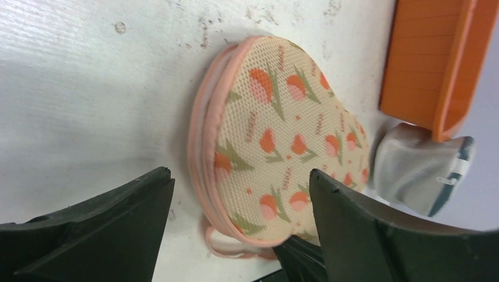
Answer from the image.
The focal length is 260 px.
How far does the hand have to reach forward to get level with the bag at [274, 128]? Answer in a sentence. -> For the fingertips to be even with the bag at [274, 128], the arm must advance 0.060m.
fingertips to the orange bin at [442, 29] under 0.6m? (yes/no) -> Yes.
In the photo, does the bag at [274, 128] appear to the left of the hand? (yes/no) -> No.
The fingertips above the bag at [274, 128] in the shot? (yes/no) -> No.
